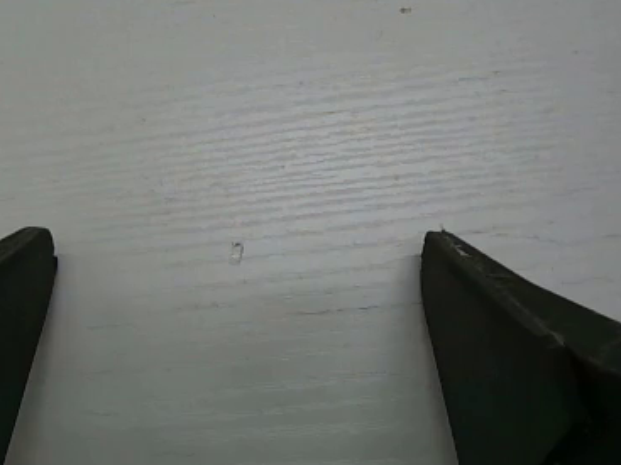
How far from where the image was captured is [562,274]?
156mm

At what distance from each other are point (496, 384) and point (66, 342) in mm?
93

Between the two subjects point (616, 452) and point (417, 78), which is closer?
point (616, 452)

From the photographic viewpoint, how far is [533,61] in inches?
6.54

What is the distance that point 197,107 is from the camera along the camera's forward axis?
0.16m

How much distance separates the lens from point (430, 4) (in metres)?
0.17

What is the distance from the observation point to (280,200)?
0.16 m

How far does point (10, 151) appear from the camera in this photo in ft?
0.51

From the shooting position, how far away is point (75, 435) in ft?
0.47

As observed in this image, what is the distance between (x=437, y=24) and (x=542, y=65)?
0.03 metres

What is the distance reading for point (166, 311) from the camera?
0.15 meters

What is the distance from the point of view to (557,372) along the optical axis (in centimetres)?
8.6

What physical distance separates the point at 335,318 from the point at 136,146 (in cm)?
6.2

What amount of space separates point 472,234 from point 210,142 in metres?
0.07

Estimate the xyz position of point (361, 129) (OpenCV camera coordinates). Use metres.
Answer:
(0.012, -0.025, 0.161)

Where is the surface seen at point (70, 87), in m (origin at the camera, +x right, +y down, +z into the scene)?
(-0.060, -0.036, 0.160)

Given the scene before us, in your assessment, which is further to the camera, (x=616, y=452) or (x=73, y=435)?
(x=73, y=435)

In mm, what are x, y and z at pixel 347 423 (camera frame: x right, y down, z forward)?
(8, 41, 148)

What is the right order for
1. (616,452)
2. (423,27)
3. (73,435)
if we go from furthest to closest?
(423,27)
(73,435)
(616,452)

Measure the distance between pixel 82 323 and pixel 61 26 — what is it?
0.08 metres

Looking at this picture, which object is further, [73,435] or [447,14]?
[447,14]

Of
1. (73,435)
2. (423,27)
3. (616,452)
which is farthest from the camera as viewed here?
(423,27)

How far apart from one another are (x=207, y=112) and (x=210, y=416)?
0.07 metres
